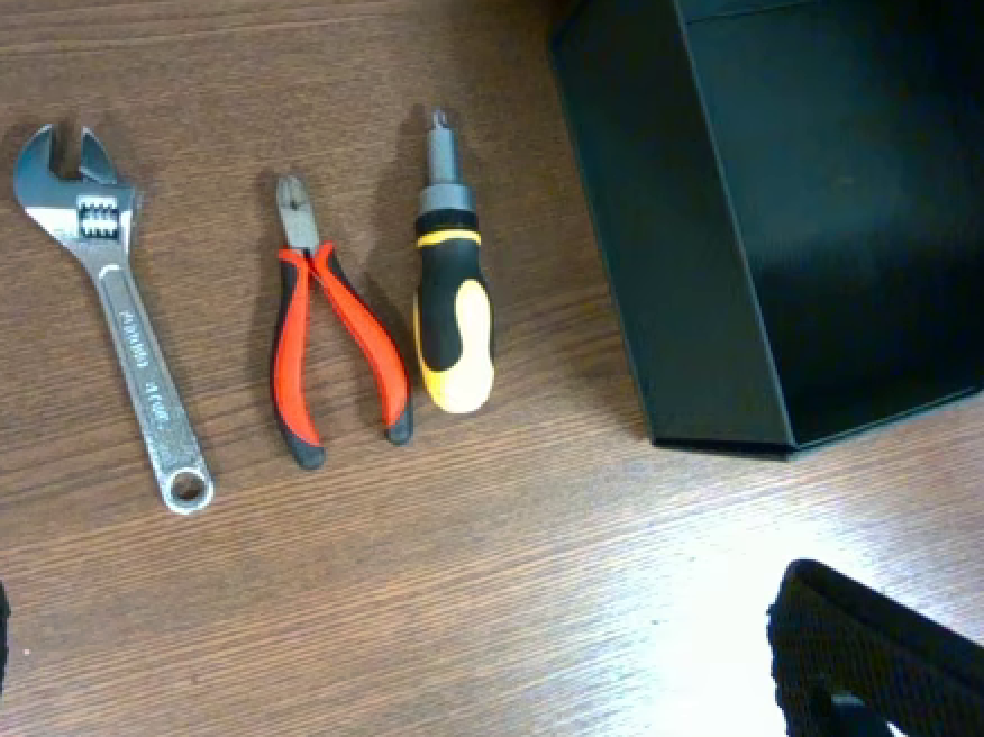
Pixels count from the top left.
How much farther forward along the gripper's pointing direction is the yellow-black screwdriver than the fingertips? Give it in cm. 18 cm
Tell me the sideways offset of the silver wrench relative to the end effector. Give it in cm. 12 cm left
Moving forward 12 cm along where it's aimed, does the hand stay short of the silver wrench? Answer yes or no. yes
